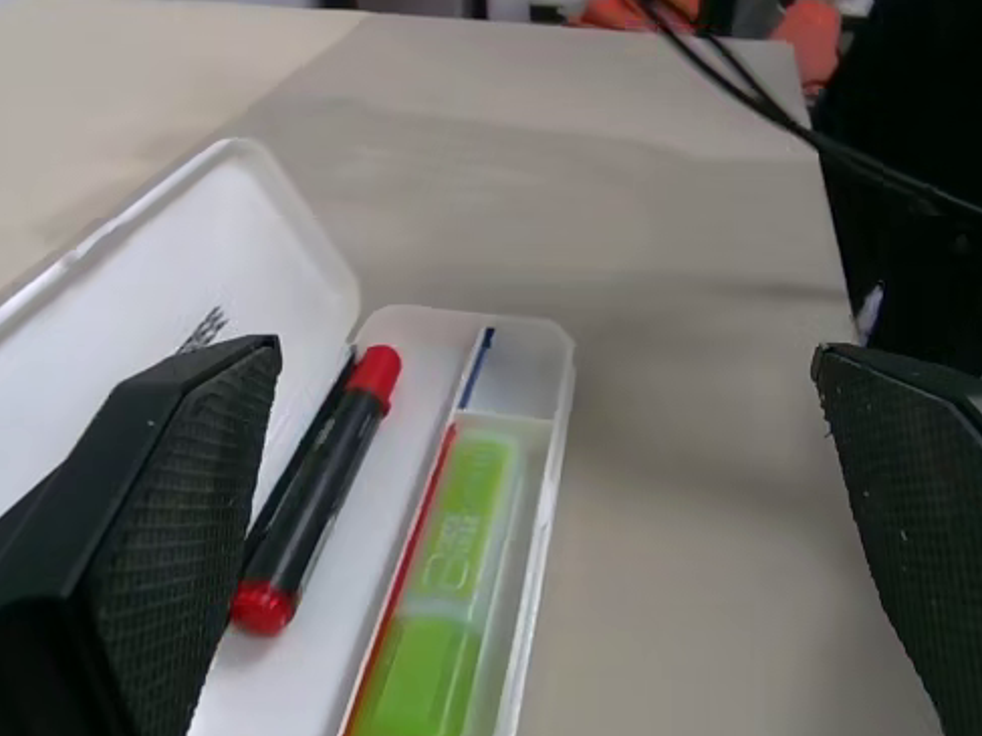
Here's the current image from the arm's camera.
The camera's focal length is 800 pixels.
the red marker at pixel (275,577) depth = 21.8 cm
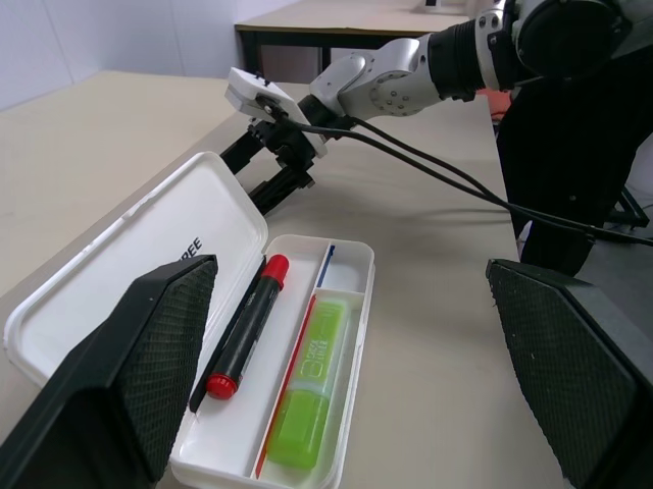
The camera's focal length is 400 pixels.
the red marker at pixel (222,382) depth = 22.1 cm
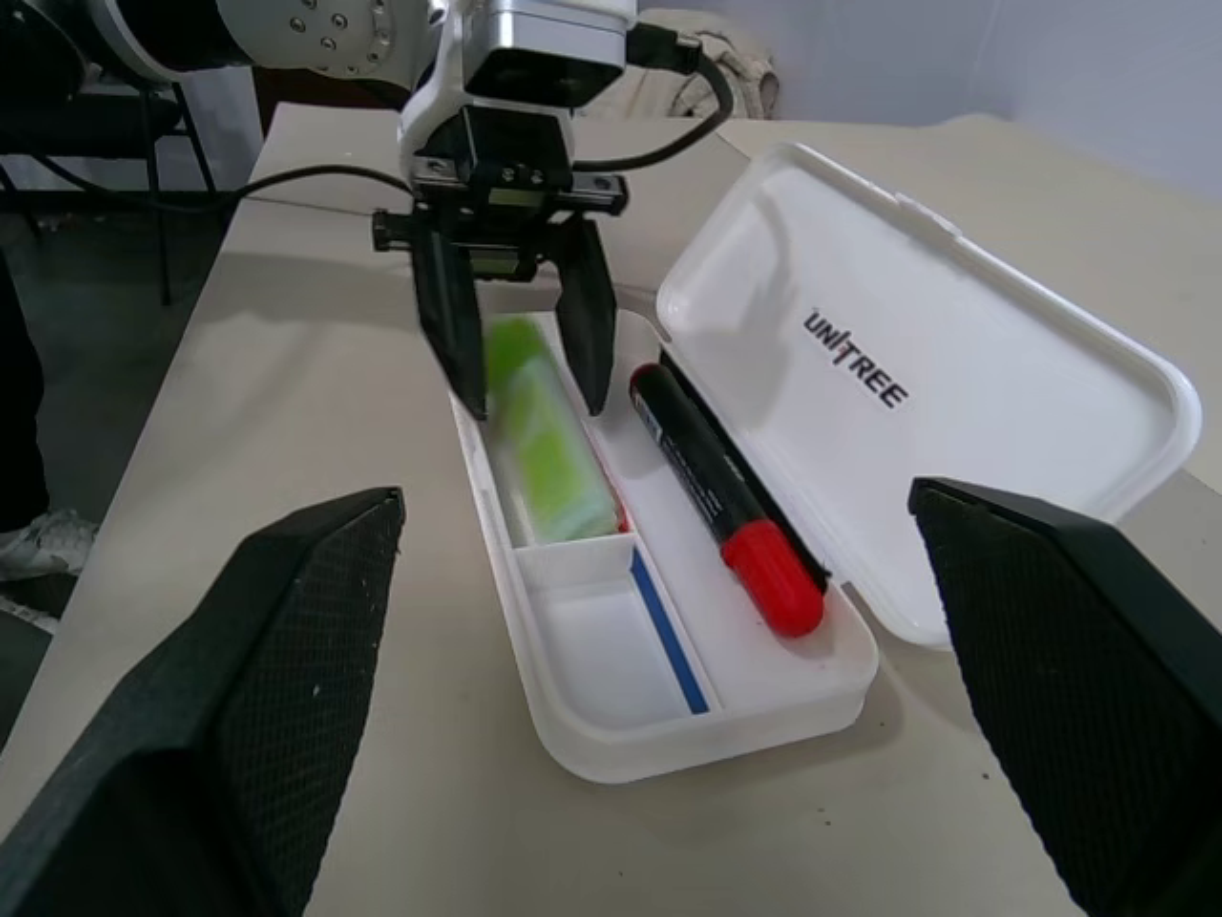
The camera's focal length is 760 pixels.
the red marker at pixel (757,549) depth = 21.0 cm
